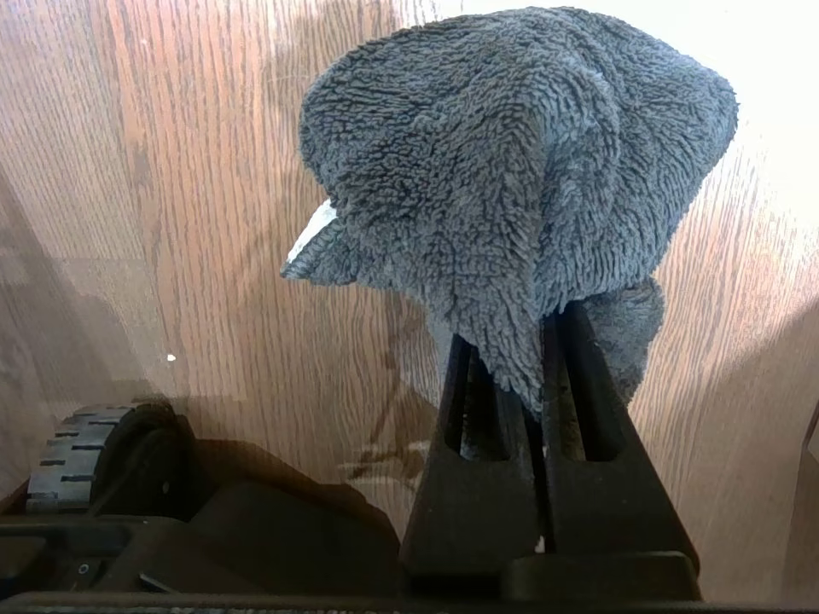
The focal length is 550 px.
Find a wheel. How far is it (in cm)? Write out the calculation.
Location: (113, 459)
Opposite edges: (40, 459), (187, 459)
Size in the image = 187 - 40 = 147 px
Real size ≈ 12.8 cm
Distance from the camera = focal length · real size / size in the image = 550 · 12.8 / 147 = 47.9 cm
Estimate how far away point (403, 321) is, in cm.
51.2
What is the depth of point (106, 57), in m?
0.415
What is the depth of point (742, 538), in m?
0.666
